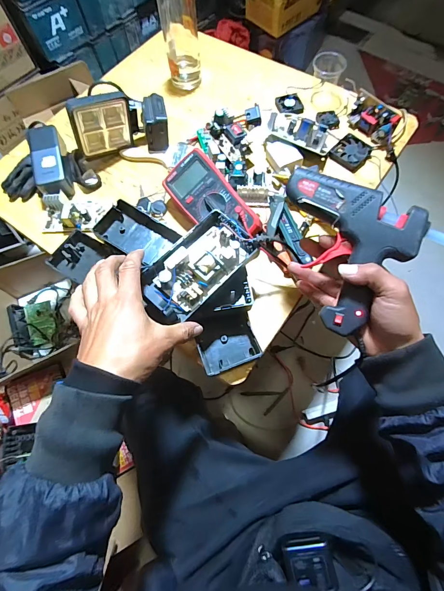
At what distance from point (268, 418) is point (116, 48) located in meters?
1.483

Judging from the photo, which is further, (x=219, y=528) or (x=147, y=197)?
(x=147, y=197)

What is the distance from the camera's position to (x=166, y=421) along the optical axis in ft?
1.706

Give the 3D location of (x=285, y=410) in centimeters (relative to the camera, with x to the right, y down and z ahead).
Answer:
(19.4, 35.0, 94.0)

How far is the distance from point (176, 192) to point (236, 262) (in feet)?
0.599

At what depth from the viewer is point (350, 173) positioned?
1.948 ft

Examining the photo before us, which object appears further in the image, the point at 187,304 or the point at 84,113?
the point at 84,113

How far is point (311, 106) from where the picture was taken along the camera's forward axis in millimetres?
668

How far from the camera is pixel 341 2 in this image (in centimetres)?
157.7

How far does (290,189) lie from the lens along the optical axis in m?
0.368

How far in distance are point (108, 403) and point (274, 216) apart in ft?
1.249

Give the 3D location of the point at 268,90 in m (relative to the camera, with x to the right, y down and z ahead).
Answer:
(0.100, -0.443, 0.670)

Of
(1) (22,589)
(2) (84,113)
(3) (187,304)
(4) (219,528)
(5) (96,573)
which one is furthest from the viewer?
(2) (84,113)

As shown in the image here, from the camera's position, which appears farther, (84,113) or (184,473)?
(84,113)

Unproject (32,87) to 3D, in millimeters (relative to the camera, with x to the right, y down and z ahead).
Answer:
(-646, -708, 1056)

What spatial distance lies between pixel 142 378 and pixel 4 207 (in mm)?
514

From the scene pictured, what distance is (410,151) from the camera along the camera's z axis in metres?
1.259

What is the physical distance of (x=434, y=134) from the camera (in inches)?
50.42

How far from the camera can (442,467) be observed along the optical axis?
11.89 inches

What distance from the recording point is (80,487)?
24.6 centimetres

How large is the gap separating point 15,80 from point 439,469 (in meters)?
1.555

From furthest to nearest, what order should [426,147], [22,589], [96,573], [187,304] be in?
[426,147], [187,304], [96,573], [22,589]

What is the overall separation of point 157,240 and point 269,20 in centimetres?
128.3
